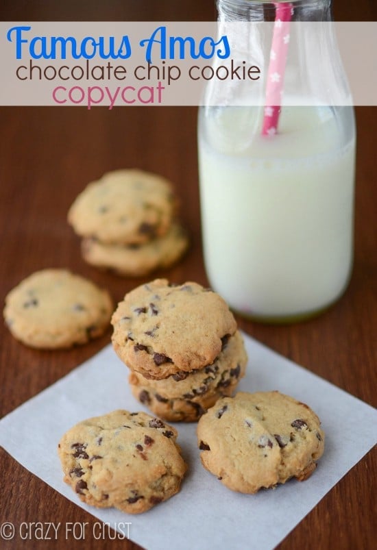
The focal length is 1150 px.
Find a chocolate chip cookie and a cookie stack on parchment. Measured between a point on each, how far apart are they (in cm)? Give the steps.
Chocolate chip cookie: at (122, 461), depth ≈ 43.6 cm
Cookie stack on parchment: at (179, 347), depth ≈ 44.5 cm
Gap across the image ≈ 4.8 cm
Depth gap = 44.5 − 43.6 = 0.9 cm
Total distance = √(gap across the image² + depth gap²) = √(4.8² + 0.9²) = 4.9 cm
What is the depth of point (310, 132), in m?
0.489
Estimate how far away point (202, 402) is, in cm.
46.8
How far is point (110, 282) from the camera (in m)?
0.569
